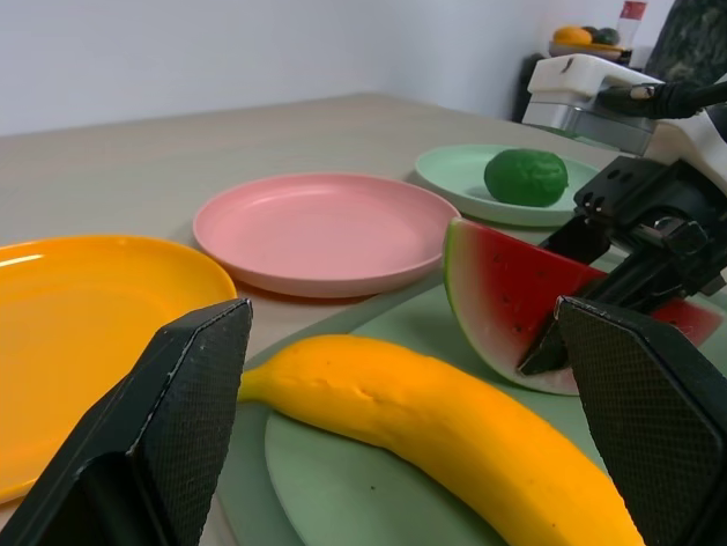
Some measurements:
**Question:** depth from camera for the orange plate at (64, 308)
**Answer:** Approx. 259 mm

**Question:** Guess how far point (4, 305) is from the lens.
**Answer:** Approx. 259 mm

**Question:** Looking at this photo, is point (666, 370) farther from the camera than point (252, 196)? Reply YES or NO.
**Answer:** NO

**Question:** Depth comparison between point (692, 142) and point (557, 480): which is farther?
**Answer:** Point (692, 142)

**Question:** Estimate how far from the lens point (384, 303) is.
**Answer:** Approx. 278 mm

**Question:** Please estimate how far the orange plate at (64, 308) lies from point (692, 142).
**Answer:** Approx. 317 mm

